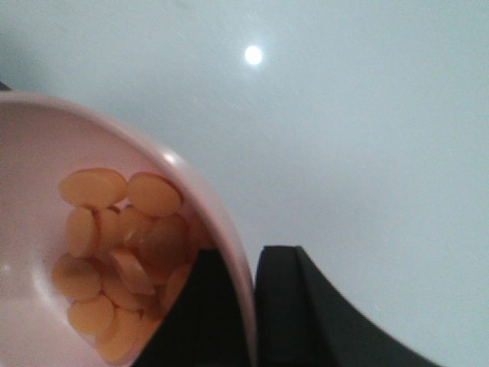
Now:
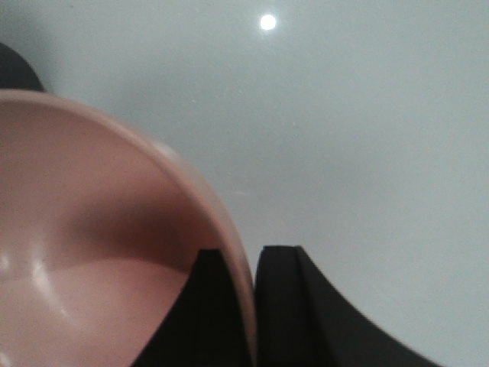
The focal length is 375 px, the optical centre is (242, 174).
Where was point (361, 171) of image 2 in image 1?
[408, 217]
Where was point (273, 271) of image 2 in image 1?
on the gripper
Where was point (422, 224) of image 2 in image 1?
[483, 277]
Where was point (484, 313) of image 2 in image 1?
out of view
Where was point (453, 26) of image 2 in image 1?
out of view
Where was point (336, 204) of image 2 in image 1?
[382, 256]
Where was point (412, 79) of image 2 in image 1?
[456, 112]
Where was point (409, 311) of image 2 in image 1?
out of view
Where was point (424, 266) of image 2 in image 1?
out of view
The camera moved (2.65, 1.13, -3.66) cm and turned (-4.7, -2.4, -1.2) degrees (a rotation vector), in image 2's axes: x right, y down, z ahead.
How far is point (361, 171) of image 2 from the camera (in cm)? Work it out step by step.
In image 1: (408, 217)
Lens distortion: small
Without the rotation = (408, 217) rotated by (4.7, 2.4, 1.2) degrees = (425, 190)
Parallax in x = 425 − 361 = 64 px
Pixels from centre = 425 − 242 = 183 px
Depth = (focal length × move right − pixels from centre × move ahead) ÷ parallax = (375 × 2.65 − 183 × (-3.66)) ÷ 64 = (993.75 − (-669.78)) ÷ 64 = 1663.53 ÷ 64 = 26.0 cm
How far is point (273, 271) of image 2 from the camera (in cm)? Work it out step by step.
In image 1: it moves with the camera, so can't triangulate
Depth by eye ≈ 10.1 cm
